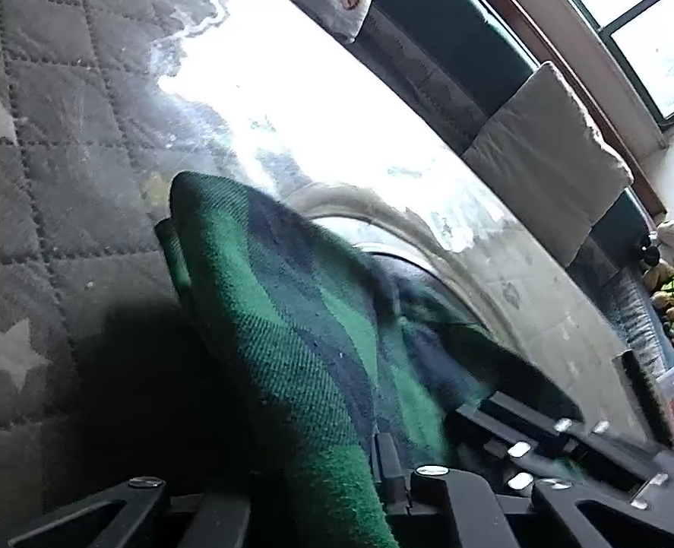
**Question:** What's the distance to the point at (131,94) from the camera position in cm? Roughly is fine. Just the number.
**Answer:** 27

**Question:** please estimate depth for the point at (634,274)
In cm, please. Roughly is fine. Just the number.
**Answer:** 211

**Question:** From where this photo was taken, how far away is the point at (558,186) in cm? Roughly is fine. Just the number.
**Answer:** 187

